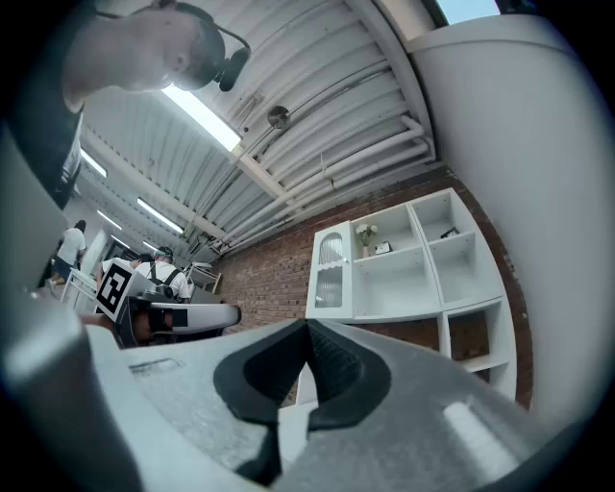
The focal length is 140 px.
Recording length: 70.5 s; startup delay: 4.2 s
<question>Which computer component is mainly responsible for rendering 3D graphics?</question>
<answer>The graphics card (GPU)</answer>
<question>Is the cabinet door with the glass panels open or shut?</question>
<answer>The glass-paneled door appears to be shut.</answer>
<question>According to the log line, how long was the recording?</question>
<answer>70.5 s</answer>
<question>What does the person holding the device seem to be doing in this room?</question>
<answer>Handling or testing a hand-held gripper</answer>
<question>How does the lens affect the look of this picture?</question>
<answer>It gives a strongly curved fisheye view with dark corners.</answer>
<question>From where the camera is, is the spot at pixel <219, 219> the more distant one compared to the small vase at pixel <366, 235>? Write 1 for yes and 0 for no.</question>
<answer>1</answer>
